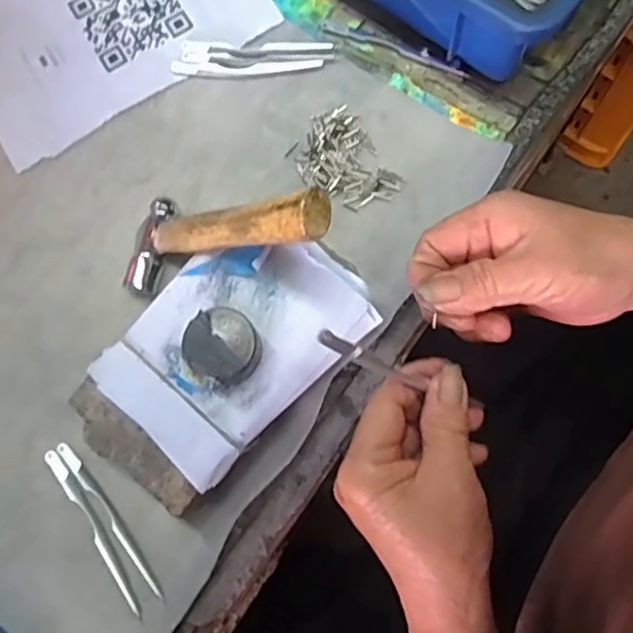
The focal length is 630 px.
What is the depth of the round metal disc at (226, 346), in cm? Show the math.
Edge pixels: (225, 306), (225, 387)
Physical size across the line of sight ~ 4.3 cm
Size in the image = 387 - 306 = 81 px
Depth = focal length * physical size / size in the image = 630 * 4.3 / 81 = 33.4 cm
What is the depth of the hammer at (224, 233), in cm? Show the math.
Edge pixels: (125, 273), (331, 202)
Physical size across the line of sight ~ 11.8 cm
Size in the image = sqrt((331 - 125)**2 + (273 - 202)**2) = 218 px
Depth = focal length * physical size / size in the image = 630 * 11.8 / 218 = 34.1 cm
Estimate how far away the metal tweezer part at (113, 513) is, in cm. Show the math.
Edge pixels: (59, 443), (163, 595)
Physical size across the line of sight ~ 10.4 cm
Size in the image = sqrt((163 - 59)**2 + (595 - 443)**2) = 184 px
Depth = focal length * physical size / size in the image = 630 * 10.4 / 184 = 35.6 cm
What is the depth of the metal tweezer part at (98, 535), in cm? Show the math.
Edge pixels: (48, 450), (140, 607)
Physical size across the line of sight ~ 10.3 cm
Size in the image = sqrt((140 - 48)**2 + (607 - 450)**2) = 182 px
Depth = focal length * physical size / size in the image = 630 * 10.3 / 182 = 35.7 cm
